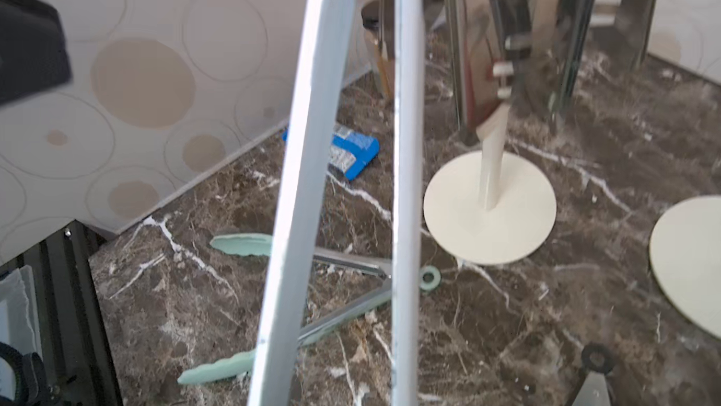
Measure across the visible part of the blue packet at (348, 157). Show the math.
Actual size ≈ 5.7 cm
Edge pixels: (342, 174), (358, 132)
Size in pixels = √((358 - 342)² + (174 - 132)²) = 45 px
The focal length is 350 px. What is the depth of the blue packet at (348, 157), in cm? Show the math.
Distance = focal length × actual size / size in pixels = 350 × 5.7 / 45 = 44.3 cm
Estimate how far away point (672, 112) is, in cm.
40.9
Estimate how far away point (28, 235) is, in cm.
44.5
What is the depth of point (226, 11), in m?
0.437
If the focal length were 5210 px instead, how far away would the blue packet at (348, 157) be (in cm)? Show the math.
Distance = focal length × actual size / size in pixels = 5210 × 5.7 / 45 = 659.9 cm
